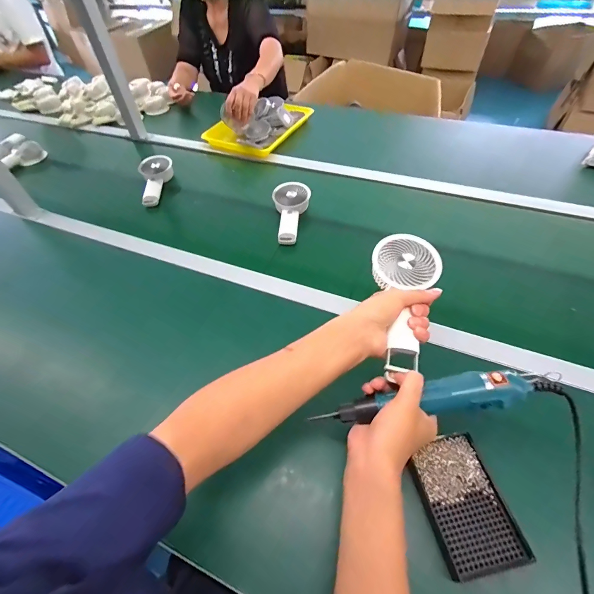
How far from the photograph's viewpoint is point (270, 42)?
1.020 metres

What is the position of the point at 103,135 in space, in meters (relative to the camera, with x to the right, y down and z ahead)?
(-0.653, -0.543, 1.024)

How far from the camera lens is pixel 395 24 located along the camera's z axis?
1999 millimetres

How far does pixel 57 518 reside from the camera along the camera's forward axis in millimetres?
227

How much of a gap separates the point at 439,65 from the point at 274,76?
5.537 ft

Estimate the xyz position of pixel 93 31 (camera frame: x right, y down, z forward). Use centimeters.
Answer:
(-56.6, -73.7, 83.5)

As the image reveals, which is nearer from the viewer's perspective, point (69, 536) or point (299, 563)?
point (69, 536)

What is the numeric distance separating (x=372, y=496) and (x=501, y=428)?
0.217 metres

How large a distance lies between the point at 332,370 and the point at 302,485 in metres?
0.176

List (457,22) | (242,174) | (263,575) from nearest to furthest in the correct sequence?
(263,575)
(242,174)
(457,22)

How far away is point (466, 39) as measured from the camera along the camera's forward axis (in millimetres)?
1910

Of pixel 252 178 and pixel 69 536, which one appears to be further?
pixel 252 178

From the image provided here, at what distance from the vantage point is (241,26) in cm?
113.6

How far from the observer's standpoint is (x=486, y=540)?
14.79 inches

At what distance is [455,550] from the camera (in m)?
0.370

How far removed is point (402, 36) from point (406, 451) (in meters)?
2.836

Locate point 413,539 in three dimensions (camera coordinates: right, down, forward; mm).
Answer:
(145, 303, 409)

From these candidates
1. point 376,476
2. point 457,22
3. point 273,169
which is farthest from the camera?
point 457,22

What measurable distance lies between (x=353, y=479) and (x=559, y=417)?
264mm

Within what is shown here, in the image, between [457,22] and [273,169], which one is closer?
[273,169]

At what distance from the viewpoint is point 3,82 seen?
1.527 meters

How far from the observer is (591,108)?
1.904 m

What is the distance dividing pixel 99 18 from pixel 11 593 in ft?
3.989
